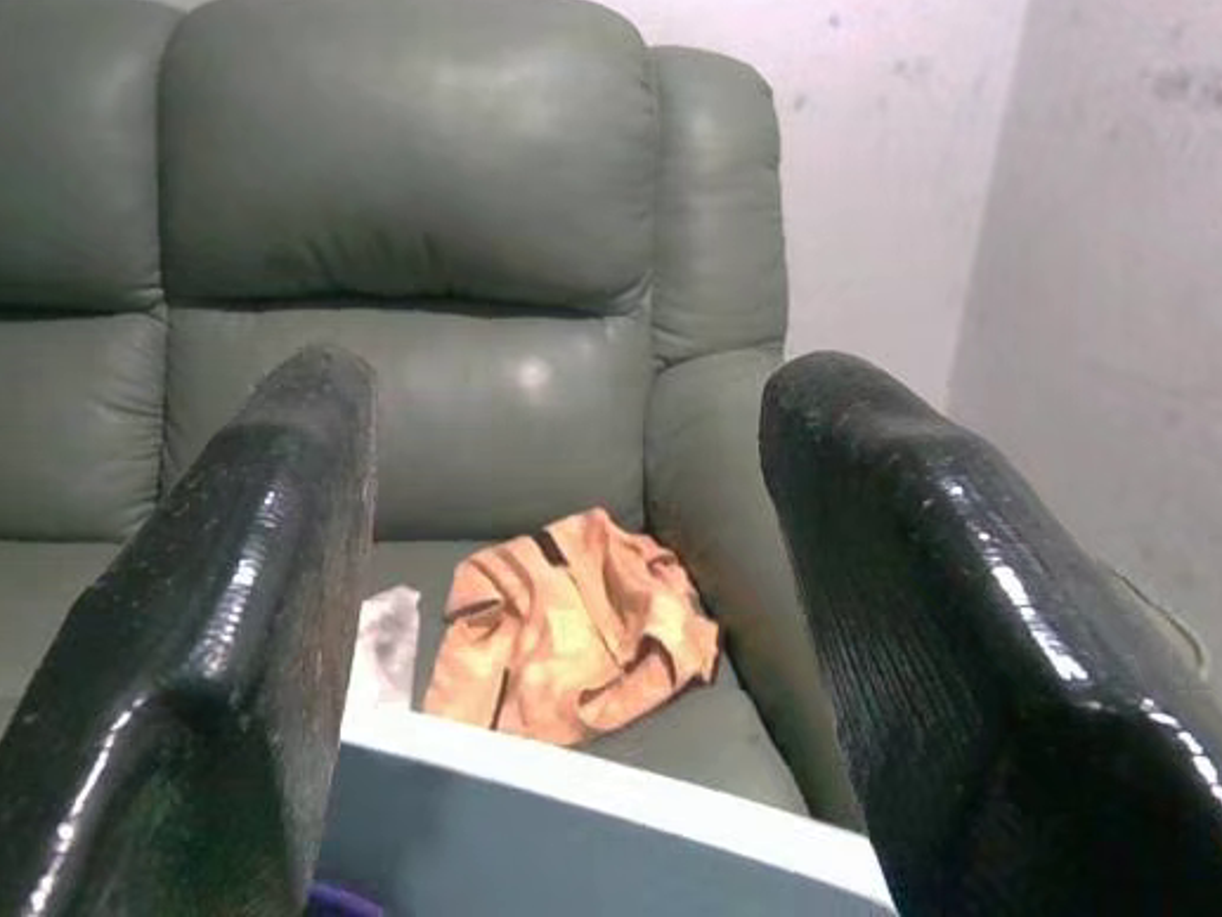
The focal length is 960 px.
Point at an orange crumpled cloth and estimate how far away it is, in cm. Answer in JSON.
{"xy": [575, 634], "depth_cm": 81.4}
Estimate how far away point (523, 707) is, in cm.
76.7
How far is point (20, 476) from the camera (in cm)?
96.2
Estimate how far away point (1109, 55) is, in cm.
107.4
